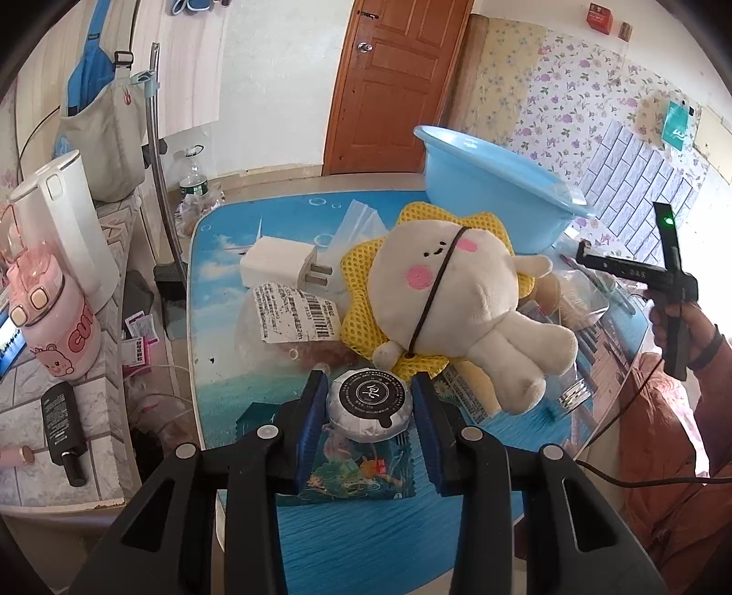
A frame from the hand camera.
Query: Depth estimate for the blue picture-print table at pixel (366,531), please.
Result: 9.8 cm
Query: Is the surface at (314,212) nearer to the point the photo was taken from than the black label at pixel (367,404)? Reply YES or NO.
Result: NO
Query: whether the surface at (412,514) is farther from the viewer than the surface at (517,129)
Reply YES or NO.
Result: NO
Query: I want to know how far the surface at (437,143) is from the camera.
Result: 24.0 cm
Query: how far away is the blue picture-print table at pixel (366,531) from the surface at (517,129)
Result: 200.0 cm
